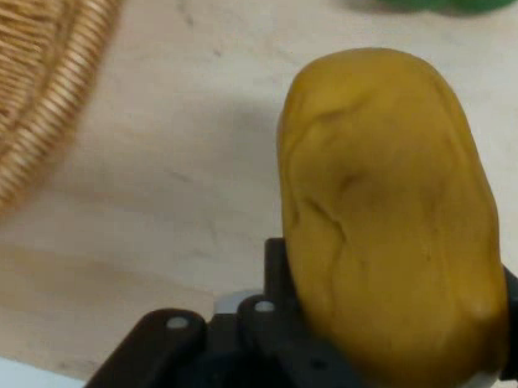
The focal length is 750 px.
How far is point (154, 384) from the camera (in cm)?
12.3
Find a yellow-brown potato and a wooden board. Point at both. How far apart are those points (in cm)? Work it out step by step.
Yellow-brown potato: pixel (392, 222), depth ≈ 15.3 cm
Wooden board: pixel (191, 179), depth ≈ 29.1 cm
Offset in the image plane ≈ 5.4 cm
Depth offset = 29.1 − 15.3 = 13.8 cm
Straight-line distance = √(offset in the image plane² + depth offset²) = √(5.4² + 13.8²) = 14.8 cm
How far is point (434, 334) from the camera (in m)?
0.147
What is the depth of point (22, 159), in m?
0.279
